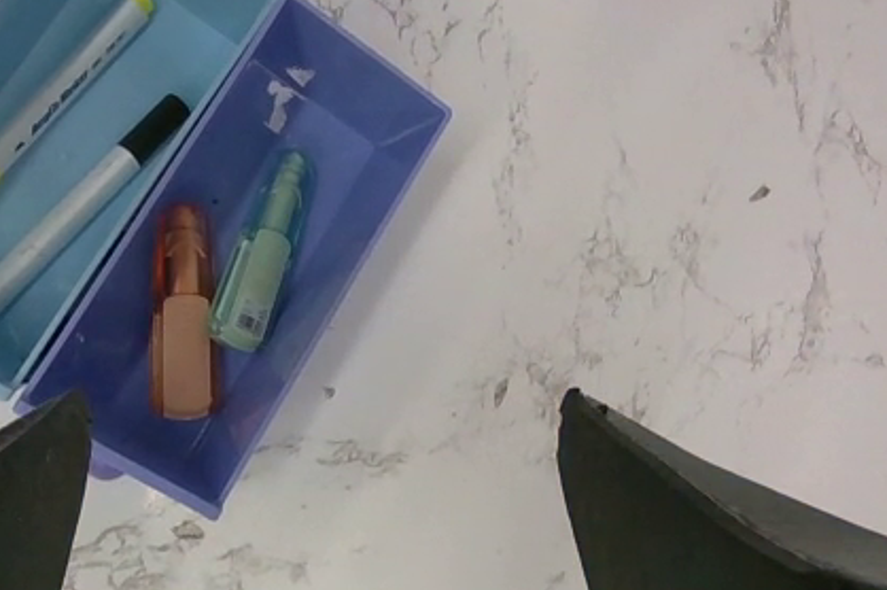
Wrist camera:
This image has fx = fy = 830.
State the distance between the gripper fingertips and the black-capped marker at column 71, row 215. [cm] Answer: about 20.9 centimeters
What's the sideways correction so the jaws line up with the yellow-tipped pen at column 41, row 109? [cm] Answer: left: 10.9 centimeters
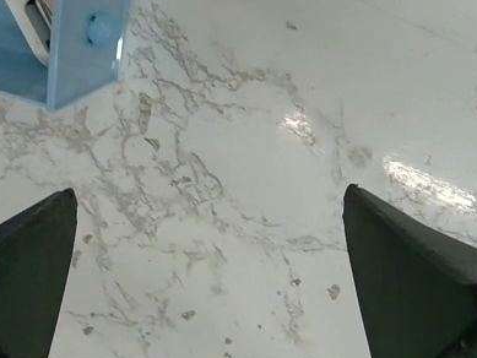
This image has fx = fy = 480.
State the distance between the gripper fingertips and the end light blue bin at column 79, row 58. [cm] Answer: about 13.4 centimeters
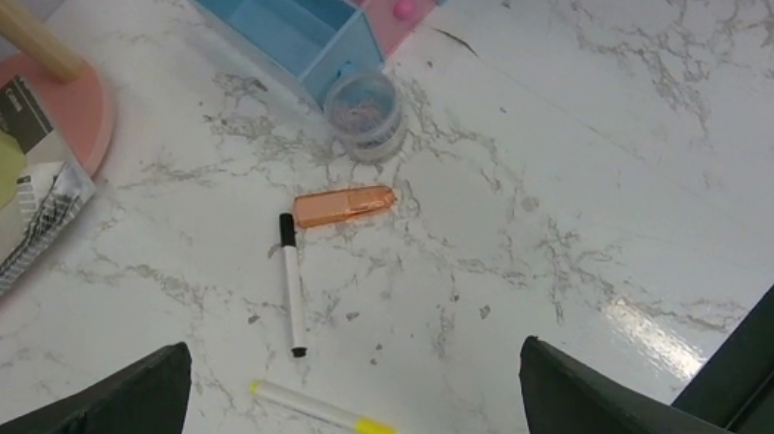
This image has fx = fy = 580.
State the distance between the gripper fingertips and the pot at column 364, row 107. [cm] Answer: about 35.8 centimeters
